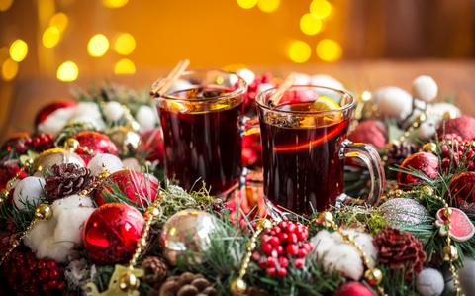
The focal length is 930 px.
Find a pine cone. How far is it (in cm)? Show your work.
Pixel: (400, 250)
Edge pixels: (377, 235), (422, 267)
Size in pixels = √((422 - 377)² + (267 - 235)²) = 55 px
Actual size ≈ 4.0 cm
Distance = focal length × actual size / size in pixels = 930 × 4.0 / 55 = 67.6 cm
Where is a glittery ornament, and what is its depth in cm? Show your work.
Pixel: (113, 233)
Edge pixels: (91, 258), (134, 208)
Size in pixels = √((134 - 91)² + (258 - 208)²) = 66 px
Actual size ≈ 4.8 cm
Distance = focal length × actual size / size in pixels = 930 × 4.8 / 66 = 67.6 cm
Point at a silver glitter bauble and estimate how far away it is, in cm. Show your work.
Pixel: (187, 235)
Edge pixels: (165, 257), (208, 213)
Size in pixels = √((208 - 165)² + (257 - 213)²) = 62 px
Actual size ≈ 4.5 cm
Distance = focal length × actual size / size in pixels = 930 × 4.5 / 62 = 67.5 cm
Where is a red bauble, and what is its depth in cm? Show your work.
Pixel: (129, 186)
Edge pixels: (97, 188), (159, 185)
Size in pixels = √((159 - 97)² + (188 - 185)²) = 62 px
Actual size ≈ 5.0 cm
Distance = focal length × actual size / size in pixels = 930 × 5.0 / 62 = 75.0 cm
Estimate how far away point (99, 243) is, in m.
0.677
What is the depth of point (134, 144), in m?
0.896
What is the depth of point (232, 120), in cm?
82.8
